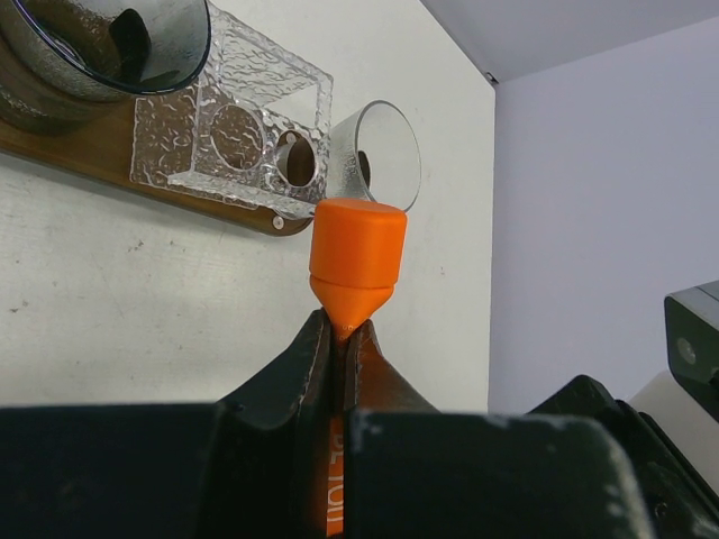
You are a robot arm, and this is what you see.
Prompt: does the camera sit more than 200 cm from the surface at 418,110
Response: No.

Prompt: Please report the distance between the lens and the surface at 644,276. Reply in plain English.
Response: Relative to the camera, the surface at 644,276 sits at a depth of 68.1 cm.

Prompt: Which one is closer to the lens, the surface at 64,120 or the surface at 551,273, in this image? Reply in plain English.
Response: Of the two, the surface at 64,120 and the surface at 551,273, the one nearest the camera is the surface at 64,120.

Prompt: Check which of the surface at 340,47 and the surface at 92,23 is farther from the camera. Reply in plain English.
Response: Of the surface at 340,47 and the surface at 92,23, the camera is farther from the surface at 340,47.

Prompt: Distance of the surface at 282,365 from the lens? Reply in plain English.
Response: The surface at 282,365 sits 9.7 cm from the camera.

